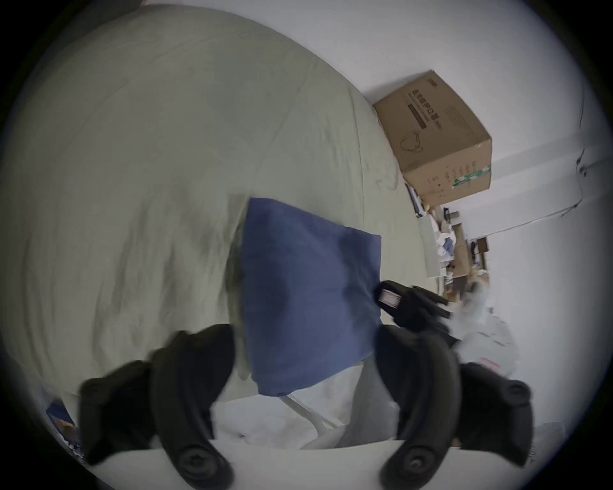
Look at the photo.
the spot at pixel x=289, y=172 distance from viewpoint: 242mm
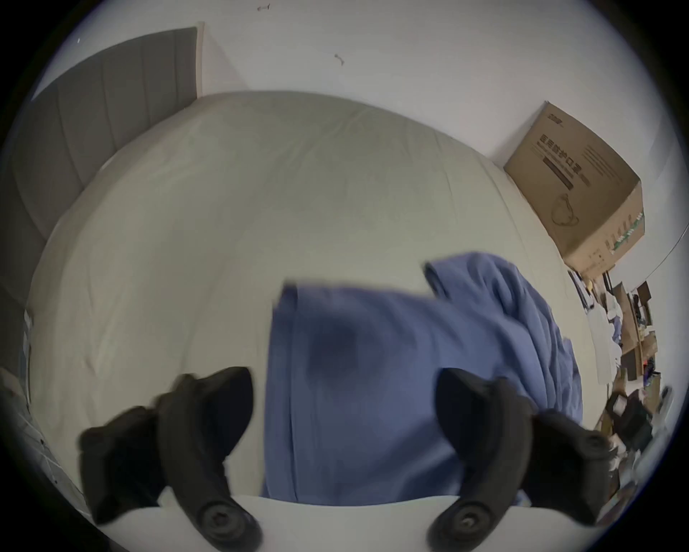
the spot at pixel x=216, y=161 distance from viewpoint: 251mm
